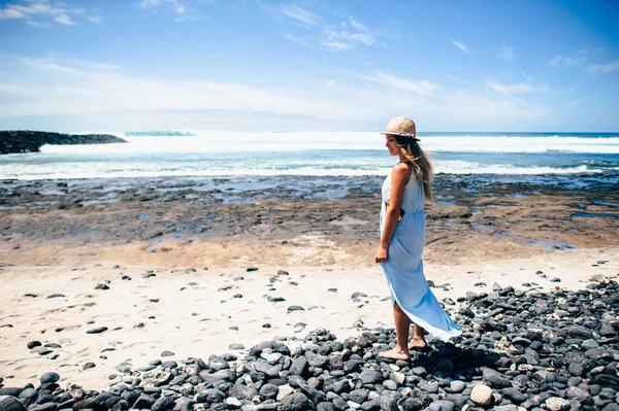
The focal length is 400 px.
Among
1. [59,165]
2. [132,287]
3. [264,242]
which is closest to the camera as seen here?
[132,287]

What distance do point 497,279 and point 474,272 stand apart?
1.49ft

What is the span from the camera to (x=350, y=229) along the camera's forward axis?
9750mm

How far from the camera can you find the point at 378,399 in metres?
3.02

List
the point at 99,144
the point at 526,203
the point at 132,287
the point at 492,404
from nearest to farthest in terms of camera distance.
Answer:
the point at 492,404, the point at 132,287, the point at 526,203, the point at 99,144

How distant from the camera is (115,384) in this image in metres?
3.30

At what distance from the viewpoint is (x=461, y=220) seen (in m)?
10.5

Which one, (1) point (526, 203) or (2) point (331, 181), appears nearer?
(1) point (526, 203)

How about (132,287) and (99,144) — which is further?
(99,144)

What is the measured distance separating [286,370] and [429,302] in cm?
141

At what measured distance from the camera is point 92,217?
11000 millimetres

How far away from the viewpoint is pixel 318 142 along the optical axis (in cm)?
5162

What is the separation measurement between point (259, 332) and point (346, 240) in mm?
4633

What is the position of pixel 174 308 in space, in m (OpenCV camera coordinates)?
(-1.69, 1.29, 5.00)

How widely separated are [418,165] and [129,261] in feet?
20.0

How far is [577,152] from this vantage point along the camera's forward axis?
37750mm

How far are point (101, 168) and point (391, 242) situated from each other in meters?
23.9

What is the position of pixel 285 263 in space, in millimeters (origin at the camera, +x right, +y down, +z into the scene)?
(-443, 1056, 7281)

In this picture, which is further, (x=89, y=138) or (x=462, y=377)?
(x=89, y=138)

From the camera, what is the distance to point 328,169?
24172 millimetres

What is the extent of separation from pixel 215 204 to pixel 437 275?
8.38 m

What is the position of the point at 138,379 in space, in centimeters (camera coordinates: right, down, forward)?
(-143, 146, 334)

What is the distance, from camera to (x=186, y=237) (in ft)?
29.7
